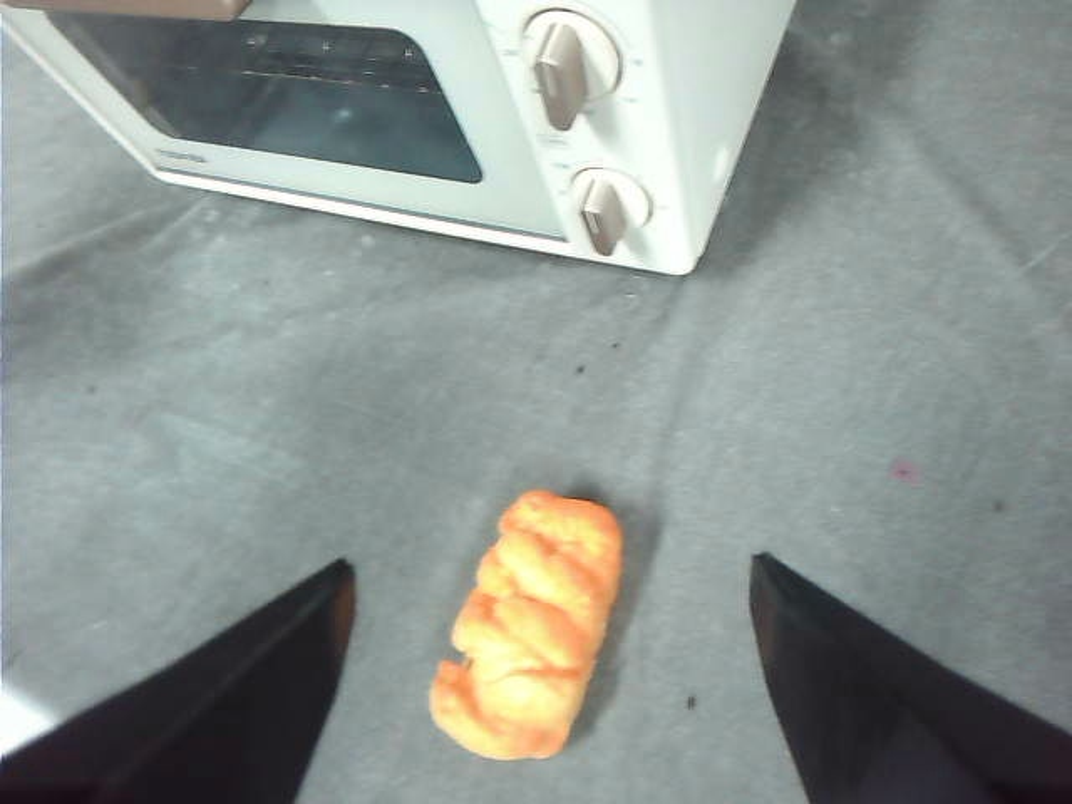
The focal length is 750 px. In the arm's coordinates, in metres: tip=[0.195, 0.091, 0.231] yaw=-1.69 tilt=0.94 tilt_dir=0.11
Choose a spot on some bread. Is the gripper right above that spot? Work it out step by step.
Bread: at (528, 625)
Going straight down, the gripper lands at: (705, 742)
Error right in the image ≈ -0.059 m
Error up in the image ≈ 0.037 m
Image right, in the arm's axes = (cos(yaw), sin(yaw)) = (cos(-1.69), sin(-1.69)) = (-0.119, -0.993)
Image up, in the arm's axes = (-sin(yaw), cos(yaw)) = (0.993, -0.119)
Move = error right × image right + error up × image up = -0.059 × (-0.119, -0.993) + 0.037 × (0.993, -0.119) = (0.044, 0.054) m
Target = tip + move = (0.195, 0.091) + (0.044, 0.054) = (0.239, 0.145) m
Distance to move = √(0.044² + 0.054²) = 0.070 m
Lined up (within 0.02 m)? 0.070 ≥ 0.02, so no
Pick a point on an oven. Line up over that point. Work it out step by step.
Oven: at (505, 118)
Going straight down, the gripper lands at: (705, 742)
Error right in the image ≈ -0.046 m
Error up in the image ≈ 0.222 m
Image right, in the arm's axes = (cos(yaw), sin(yaw)) = (cos(-1.69), sin(-1.69)) = (-0.119, -0.993)
Image up, in the arm's axes = (-sin(yaw), cos(yaw)) = (0.993, -0.119)
Move = error right × image right + error up × image up = -0.046 × (-0.119, -0.993) + 0.222 × (0.993, -0.119) = (0.226, 0.019) m
Target = tip + move = (0.195, 0.091) + (0.226, 0.019) = (0.421, 0.110) m
Distance to move = √(0.226² + 0.019²) = 0.227 m
Lined up already (within 0.02 m)? 0.227 ≥ 0.02, so no
